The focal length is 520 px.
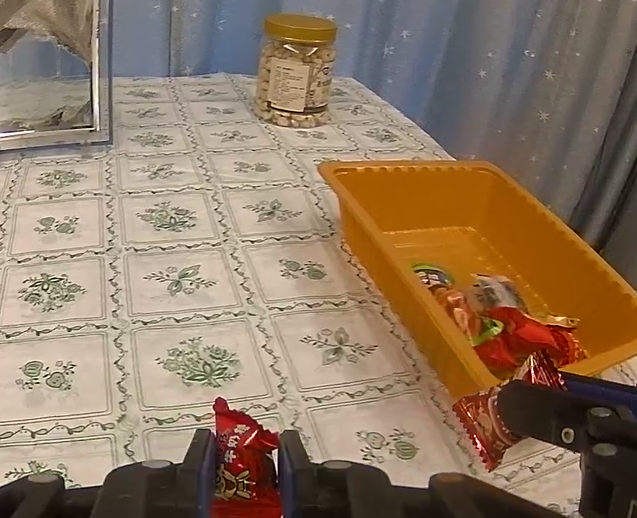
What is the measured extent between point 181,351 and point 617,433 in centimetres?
27.5

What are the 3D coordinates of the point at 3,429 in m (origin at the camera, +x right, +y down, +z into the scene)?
(-0.182, 0.097, 0.251)

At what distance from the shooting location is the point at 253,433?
0.142 m

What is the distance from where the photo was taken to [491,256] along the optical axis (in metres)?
0.503

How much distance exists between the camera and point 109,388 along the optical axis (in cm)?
29.5

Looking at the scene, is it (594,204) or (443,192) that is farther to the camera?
(594,204)

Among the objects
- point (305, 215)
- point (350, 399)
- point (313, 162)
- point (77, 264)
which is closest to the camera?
point (350, 399)

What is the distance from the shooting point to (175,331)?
0.346m

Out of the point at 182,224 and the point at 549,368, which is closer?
the point at 549,368

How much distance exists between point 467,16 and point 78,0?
77.6 cm

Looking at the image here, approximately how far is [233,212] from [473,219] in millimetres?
247

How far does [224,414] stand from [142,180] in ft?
1.286

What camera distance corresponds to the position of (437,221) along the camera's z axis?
51.6 cm

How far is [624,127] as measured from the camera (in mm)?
1212

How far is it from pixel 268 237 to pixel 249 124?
0.253 m

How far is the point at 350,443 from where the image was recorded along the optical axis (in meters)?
0.297

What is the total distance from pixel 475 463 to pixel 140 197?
366mm

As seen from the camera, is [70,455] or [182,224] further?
[182,224]

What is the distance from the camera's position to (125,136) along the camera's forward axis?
575 millimetres

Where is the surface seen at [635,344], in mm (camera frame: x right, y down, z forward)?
(233, 54, 324)

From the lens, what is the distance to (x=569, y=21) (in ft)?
3.595

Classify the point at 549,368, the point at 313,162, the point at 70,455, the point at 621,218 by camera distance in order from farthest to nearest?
the point at 621,218 → the point at 313,162 → the point at 70,455 → the point at 549,368

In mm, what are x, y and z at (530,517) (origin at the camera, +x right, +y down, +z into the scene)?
(38, 43, 78)
